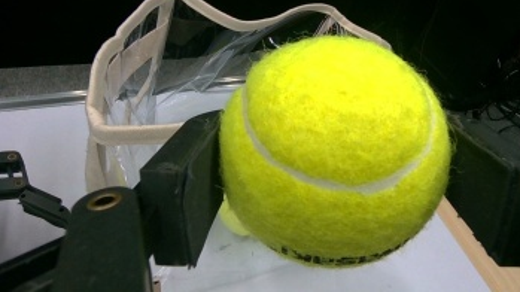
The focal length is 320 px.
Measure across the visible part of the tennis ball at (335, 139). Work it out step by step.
Real size ~ 4.8 cm
Opposite edges: (335, 36), (335, 265)
Size in the image = 265 - 36 = 229 px
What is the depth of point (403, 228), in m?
0.062
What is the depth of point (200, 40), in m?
0.329
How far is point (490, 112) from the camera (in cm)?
164.2
